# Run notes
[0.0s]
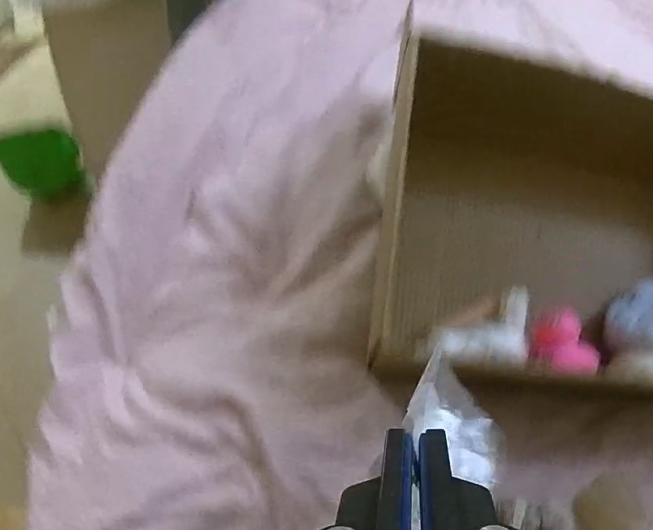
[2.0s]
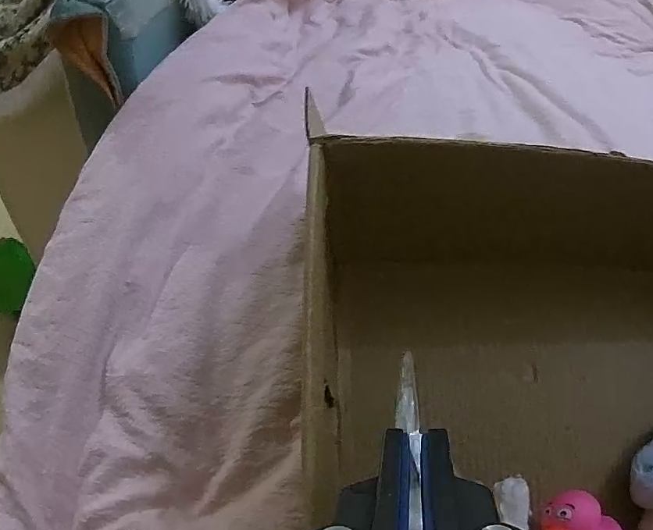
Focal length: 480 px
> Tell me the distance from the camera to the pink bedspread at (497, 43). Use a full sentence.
Along the camera's viewing axis, the pink bedspread at (497, 43) is 78.5 centimetres out.
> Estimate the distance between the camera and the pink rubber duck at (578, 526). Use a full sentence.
The range from the camera to the pink rubber duck at (578, 526) is 16.5 centimetres.
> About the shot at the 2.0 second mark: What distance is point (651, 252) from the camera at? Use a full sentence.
In camera coordinates, point (651, 252) has a depth of 23.4 centimetres.
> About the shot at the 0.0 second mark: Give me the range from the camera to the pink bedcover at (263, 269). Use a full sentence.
The pink bedcover at (263, 269) lies at roughly 32.9 centimetres from the camera.
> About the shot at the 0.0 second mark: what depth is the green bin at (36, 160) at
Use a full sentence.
The green bin at (36, 160) appears at a camera distance of 97.7 centimetres.
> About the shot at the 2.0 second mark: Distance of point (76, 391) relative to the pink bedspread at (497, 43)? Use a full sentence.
The distance from the pink bedspread at (497, 43) to point (76, 391) is 84.7 centimetres.
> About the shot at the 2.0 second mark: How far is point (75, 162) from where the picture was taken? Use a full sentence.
Looking through the camera, point (75, 162) is about 66.3 centimetres away.
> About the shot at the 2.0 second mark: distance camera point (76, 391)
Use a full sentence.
Along the camera's viewing axis, point (76, 391) is 27.1 centimetres out.
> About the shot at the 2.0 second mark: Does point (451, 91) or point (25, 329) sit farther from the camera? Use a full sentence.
Between point (451, 91) and point (25, 329), the more distant from the lens is point (451, 91).
